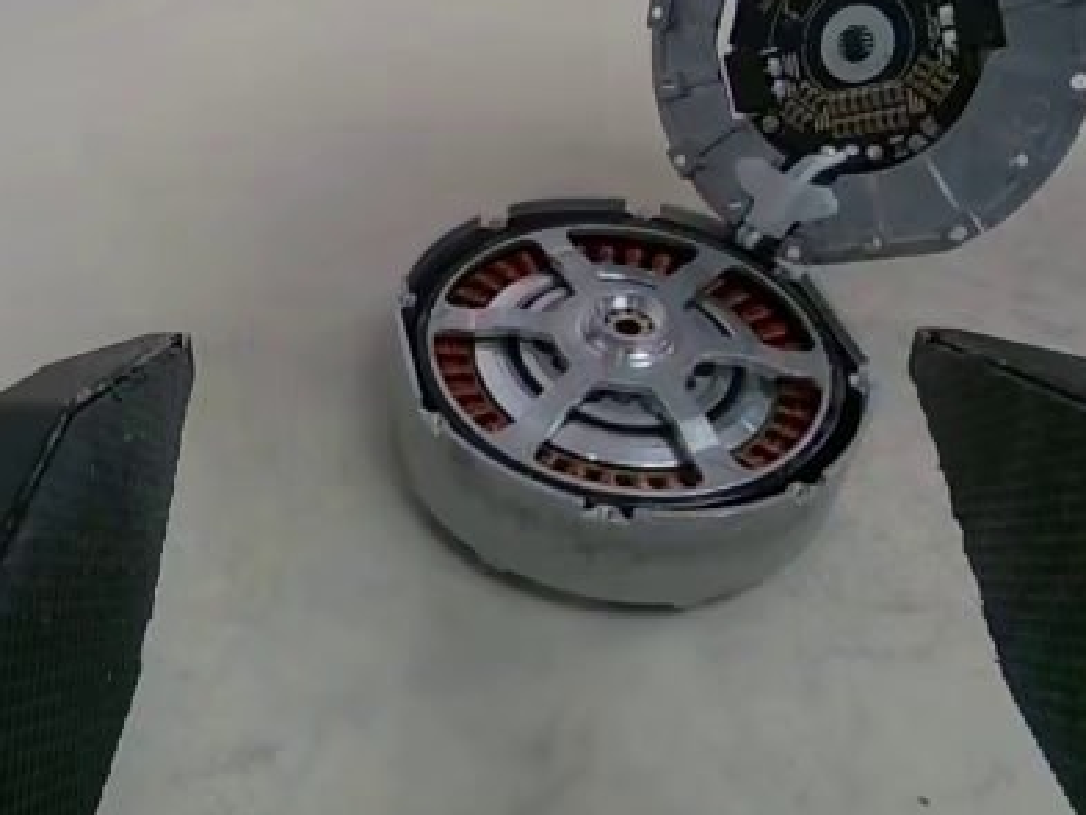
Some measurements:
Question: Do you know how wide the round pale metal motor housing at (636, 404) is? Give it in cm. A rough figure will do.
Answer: 8cm

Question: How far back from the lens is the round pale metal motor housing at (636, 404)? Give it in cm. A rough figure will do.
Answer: 19cm

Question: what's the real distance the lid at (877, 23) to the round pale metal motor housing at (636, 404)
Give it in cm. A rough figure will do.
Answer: 8cm

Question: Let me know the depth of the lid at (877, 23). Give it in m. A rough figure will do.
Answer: 0.19m

